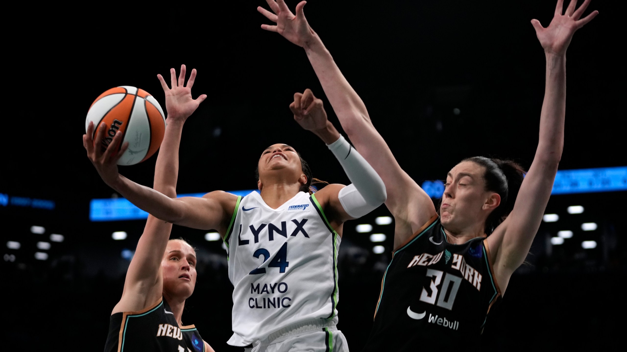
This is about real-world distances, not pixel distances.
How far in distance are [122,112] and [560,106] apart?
2364 millimetres

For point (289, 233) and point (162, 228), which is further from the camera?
point (162, 228)

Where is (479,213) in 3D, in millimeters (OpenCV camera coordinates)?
(1010, 226, 3389)

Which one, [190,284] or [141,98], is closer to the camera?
[141,98]

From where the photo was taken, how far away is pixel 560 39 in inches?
123

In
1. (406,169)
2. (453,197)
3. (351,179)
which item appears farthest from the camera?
(406,169)

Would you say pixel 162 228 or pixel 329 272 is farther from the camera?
pixel 162 228

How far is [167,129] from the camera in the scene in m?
3.77

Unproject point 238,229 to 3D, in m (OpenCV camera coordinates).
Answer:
(-0.45, 0.32, 3.33)

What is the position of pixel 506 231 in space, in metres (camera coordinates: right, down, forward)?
(1.10, 0.32, 3.18)

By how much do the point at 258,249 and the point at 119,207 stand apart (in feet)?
53.7

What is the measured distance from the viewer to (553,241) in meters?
16.5

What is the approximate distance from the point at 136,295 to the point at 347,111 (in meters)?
1.95

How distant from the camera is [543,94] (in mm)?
16094

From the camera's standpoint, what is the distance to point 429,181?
15.1 meters

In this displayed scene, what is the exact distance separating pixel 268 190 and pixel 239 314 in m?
0.82

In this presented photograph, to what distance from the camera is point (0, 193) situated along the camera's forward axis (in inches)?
687

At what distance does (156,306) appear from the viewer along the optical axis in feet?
12.8

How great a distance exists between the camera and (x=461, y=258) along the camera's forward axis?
3.07m

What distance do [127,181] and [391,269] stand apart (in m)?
1.49

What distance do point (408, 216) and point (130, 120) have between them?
1613mm

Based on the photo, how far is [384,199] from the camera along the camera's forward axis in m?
2.89

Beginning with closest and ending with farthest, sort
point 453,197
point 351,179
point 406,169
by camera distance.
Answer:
point 351,179 < point 453,197 < point 406,169
